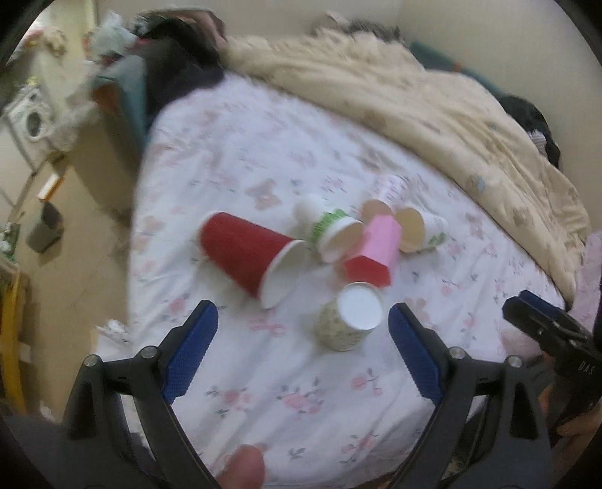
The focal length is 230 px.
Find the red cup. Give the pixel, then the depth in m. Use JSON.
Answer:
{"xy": [250, 260], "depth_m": 0.234}

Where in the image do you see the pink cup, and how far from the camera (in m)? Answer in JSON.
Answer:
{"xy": [376, 250], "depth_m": 0.277}

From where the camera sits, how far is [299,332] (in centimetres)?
26.7

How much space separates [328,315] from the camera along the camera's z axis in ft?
0.80

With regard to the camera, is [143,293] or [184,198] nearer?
[143,293]

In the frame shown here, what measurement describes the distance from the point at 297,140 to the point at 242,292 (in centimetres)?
34.6

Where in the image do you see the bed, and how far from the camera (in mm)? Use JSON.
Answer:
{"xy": [263, 433], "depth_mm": 183}

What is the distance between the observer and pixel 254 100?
21.63 inches

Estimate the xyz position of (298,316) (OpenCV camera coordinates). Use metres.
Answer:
(-0.004, 0.094, 0.279)

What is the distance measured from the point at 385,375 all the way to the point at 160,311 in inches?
11.44

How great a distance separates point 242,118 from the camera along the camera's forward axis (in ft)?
1.59

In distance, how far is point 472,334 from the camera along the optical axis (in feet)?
0.88

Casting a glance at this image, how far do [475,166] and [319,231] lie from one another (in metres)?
0.43

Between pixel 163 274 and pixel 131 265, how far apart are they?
0.07m

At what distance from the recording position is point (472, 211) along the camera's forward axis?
0.41 metres

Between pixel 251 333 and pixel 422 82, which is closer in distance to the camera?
pixel 251 333

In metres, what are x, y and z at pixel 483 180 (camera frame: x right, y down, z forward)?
(0.412, -0.139, 0.396)

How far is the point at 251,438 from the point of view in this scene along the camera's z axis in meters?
0.18

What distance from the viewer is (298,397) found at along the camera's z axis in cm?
21.8

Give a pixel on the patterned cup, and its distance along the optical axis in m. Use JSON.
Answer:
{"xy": [348, 324], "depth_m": 0.212}
